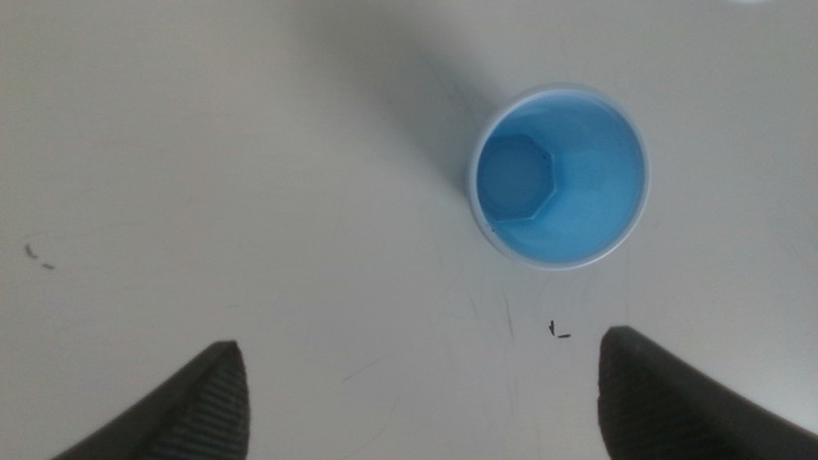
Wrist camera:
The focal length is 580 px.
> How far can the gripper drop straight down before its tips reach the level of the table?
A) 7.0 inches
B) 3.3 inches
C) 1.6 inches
A
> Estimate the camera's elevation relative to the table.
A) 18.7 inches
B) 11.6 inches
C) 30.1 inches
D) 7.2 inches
B
